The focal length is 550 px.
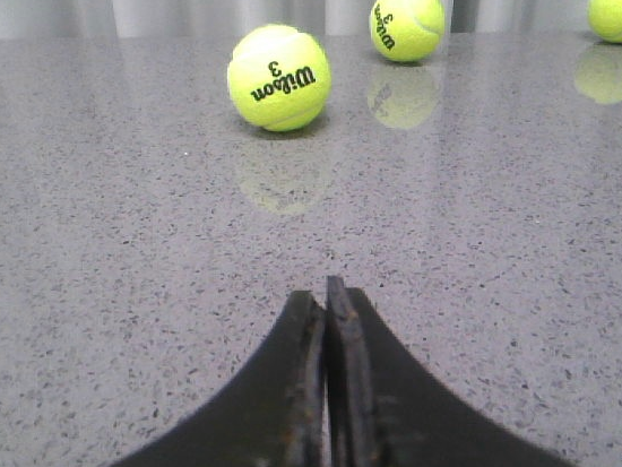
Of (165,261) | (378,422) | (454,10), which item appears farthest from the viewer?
(454,10)

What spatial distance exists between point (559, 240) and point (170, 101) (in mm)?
306

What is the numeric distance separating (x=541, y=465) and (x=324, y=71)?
31.7cm

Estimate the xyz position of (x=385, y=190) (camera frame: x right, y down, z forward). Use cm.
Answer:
(4.0, -2.3, 30.0)

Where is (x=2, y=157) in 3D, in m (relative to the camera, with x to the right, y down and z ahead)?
(-0.191, -0.047, 0.349)

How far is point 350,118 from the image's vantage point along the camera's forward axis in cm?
39.3

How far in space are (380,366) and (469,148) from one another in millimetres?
281

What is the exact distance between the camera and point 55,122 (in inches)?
15.70

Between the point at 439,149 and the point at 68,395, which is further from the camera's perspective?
the point at 439,149

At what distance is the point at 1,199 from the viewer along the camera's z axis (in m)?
0.303

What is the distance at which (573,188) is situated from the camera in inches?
11.69

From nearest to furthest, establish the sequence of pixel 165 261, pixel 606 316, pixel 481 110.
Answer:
pixel 606 316
pixel 165 261
pixel 481 110

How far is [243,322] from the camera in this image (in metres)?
0.214

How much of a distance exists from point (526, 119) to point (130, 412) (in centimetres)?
32.0

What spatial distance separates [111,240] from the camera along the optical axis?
0.870 ft

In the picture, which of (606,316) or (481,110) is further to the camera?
(481,110)

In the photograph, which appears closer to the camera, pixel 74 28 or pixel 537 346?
pixel 537 346

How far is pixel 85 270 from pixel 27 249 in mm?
37

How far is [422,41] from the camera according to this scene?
47.8cm

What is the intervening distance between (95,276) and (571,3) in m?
0.622

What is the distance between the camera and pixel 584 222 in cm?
26.7

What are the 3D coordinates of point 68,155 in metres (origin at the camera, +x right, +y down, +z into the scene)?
(-0.152, -0.049, 0.350)

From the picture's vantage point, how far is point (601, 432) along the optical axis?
0.170 meters
